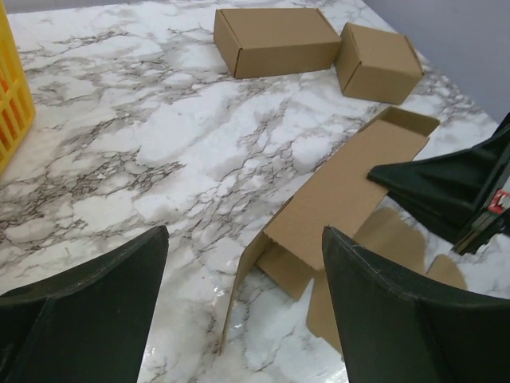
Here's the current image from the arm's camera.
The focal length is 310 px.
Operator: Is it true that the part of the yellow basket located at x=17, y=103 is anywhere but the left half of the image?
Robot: no
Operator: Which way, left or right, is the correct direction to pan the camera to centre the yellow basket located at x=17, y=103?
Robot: left
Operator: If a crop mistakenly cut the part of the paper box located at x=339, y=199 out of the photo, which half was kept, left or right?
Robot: left
